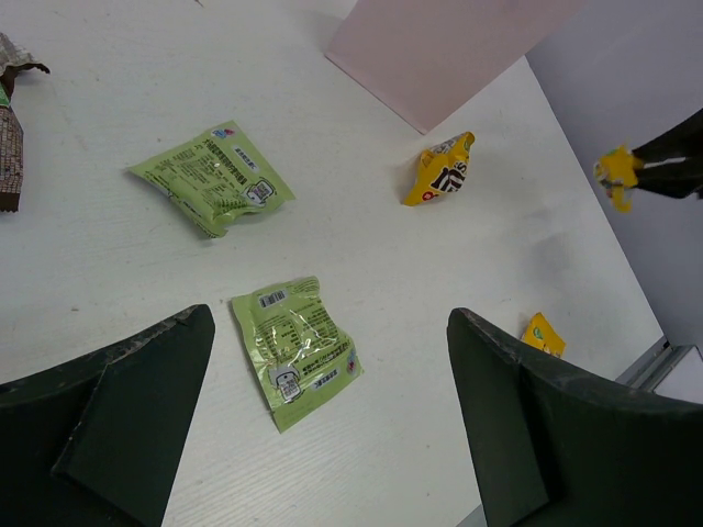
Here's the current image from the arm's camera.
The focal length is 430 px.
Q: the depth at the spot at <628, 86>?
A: 27.4 inches.
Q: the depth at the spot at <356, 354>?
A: 14.7 inches.
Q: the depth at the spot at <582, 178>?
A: 28.1 inches.
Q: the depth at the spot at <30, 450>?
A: 2.6 inches.
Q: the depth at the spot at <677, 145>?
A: 16.9 inches.
